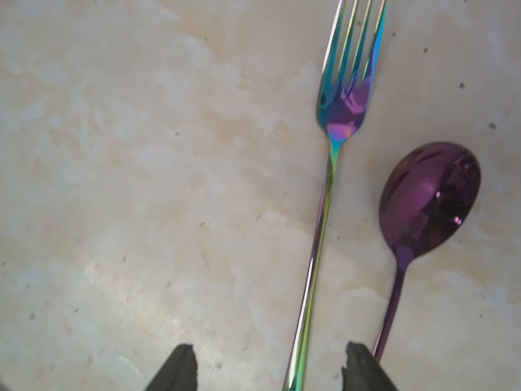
Input: Along the gripper's pointing direction, how far is the fingertip plane from the purple spoon located at (427, 198) in mm? Roughly is fine. Leave out the unit.
Output: 49
Input: The rainbow fork located at (335, 152) — how much sideways and how much up or down to line up in mm? Roughly is fine. Leave out the unit. Positive means left and down.
Output: [-28, -27]
Input: In the left-right direction, how far is the purple spoon located at (427, 198) from the fingers in mm? Roughly is fine. Leave out the unit. Positive means left.
Output: -64
